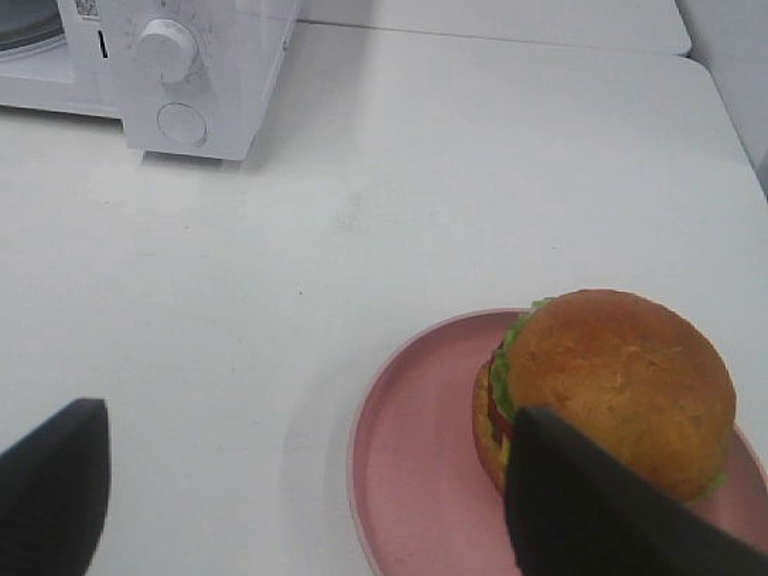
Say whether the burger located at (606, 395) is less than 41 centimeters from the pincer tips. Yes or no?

yes

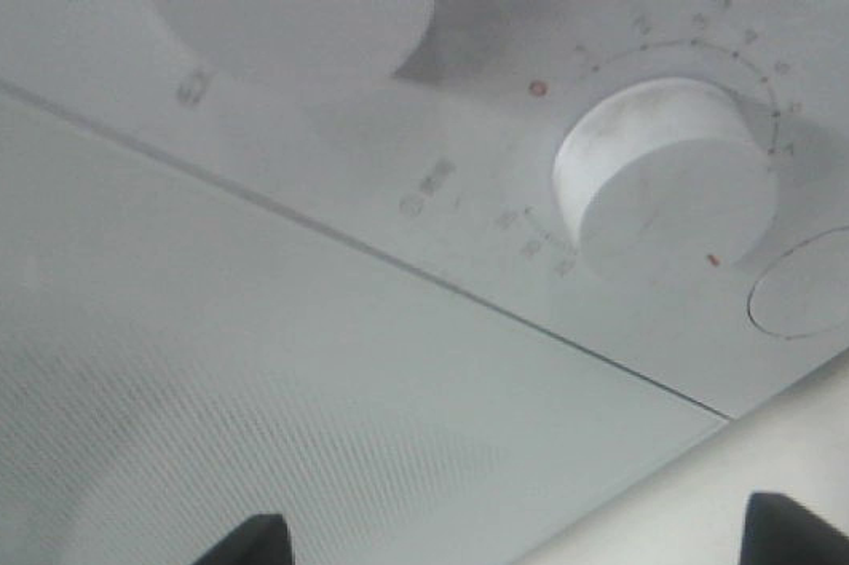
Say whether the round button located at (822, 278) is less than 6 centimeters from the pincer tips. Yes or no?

no

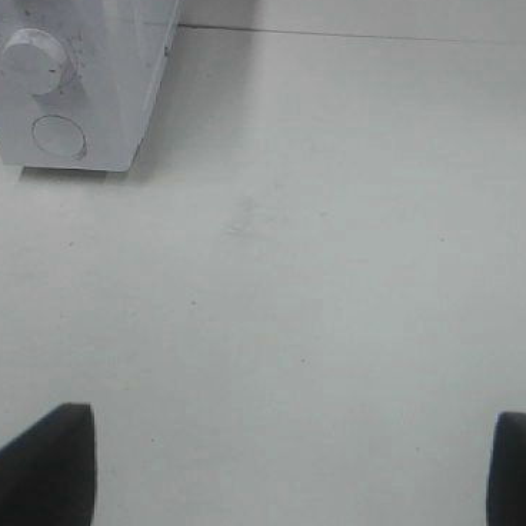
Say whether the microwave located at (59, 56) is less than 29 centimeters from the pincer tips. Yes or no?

no

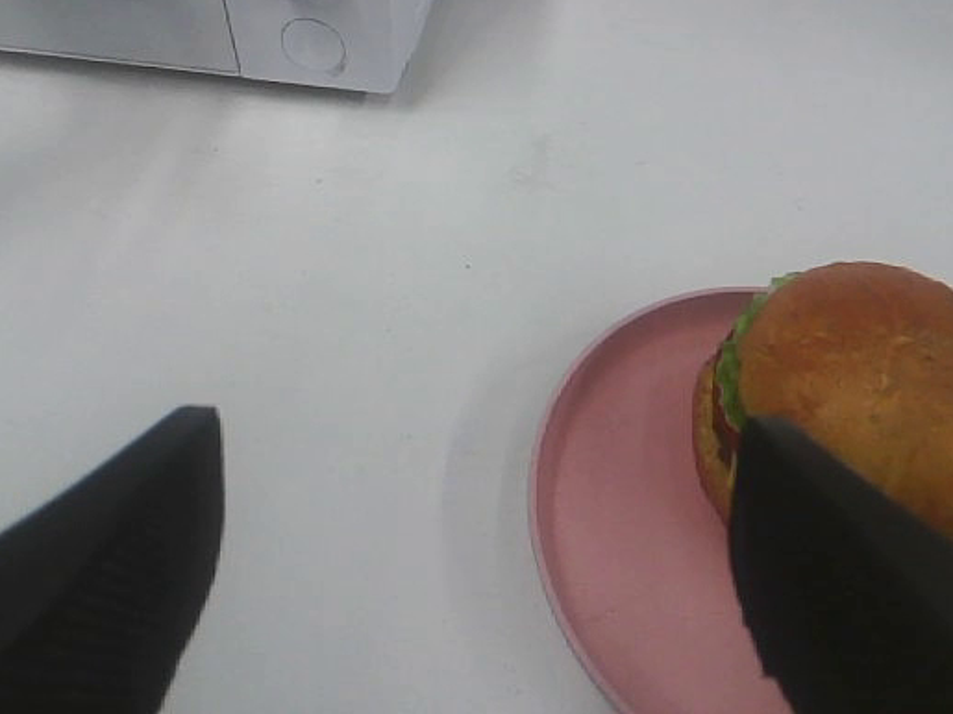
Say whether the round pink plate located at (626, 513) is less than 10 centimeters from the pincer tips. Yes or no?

no

